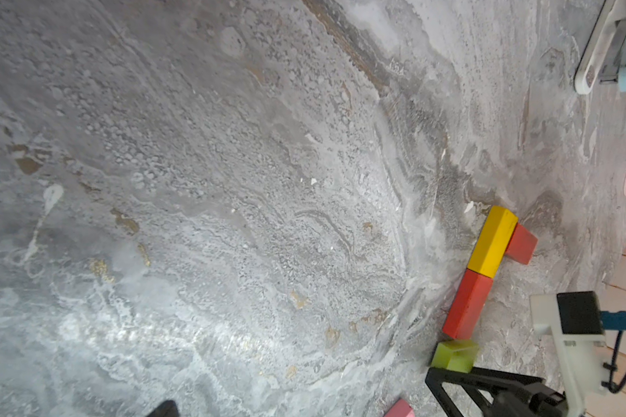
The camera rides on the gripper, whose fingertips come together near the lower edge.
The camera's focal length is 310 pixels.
* **lateral correction for the lime green rectangular brick at (455, 352):** right 11 cm
* **forward end effector travel left to the red brick at (473, 290):** 17 cm
* **the yellow block from gripper fingertips:** 24 cm
